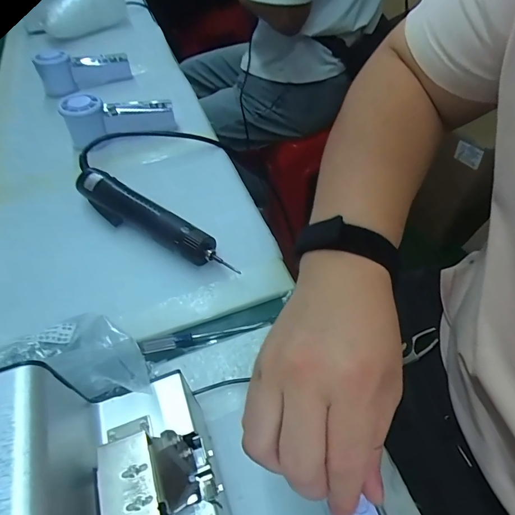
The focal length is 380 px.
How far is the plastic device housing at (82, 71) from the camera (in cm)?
67.7
